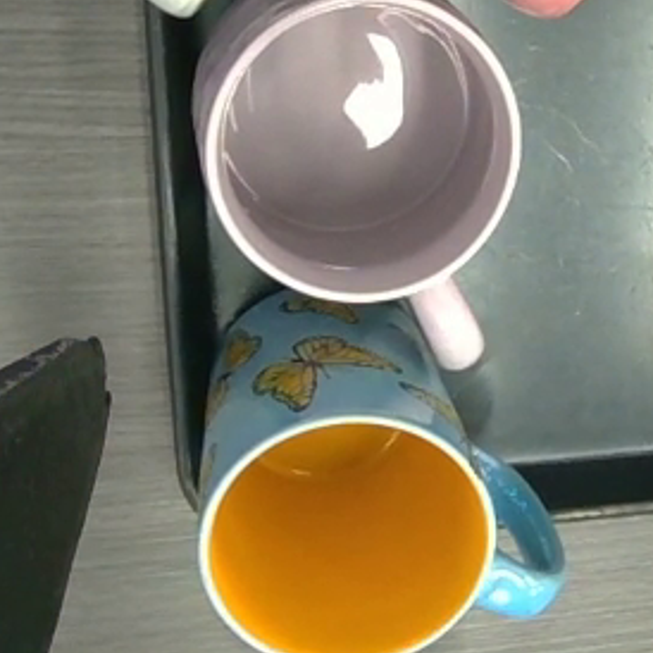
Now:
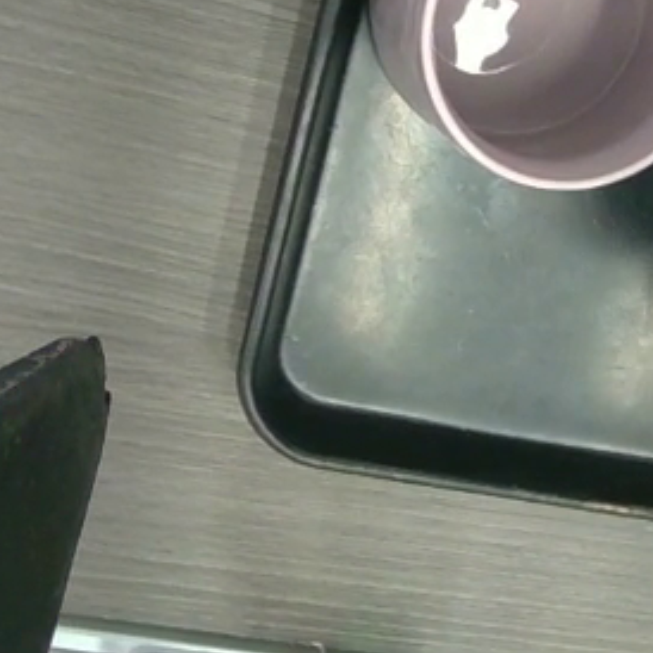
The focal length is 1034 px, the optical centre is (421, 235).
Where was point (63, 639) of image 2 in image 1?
out of view
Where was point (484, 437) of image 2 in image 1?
hidden
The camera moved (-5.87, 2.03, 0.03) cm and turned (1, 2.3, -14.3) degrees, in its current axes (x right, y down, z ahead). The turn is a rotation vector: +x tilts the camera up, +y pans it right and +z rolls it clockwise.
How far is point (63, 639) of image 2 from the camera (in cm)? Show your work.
Match in image 1: out of view, so can't triangulate
Depth ~ 42.8 cm
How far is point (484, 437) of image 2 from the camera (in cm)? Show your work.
Match in image 1: hidden, so can't triangulate
Depth ~ 42.2 cm
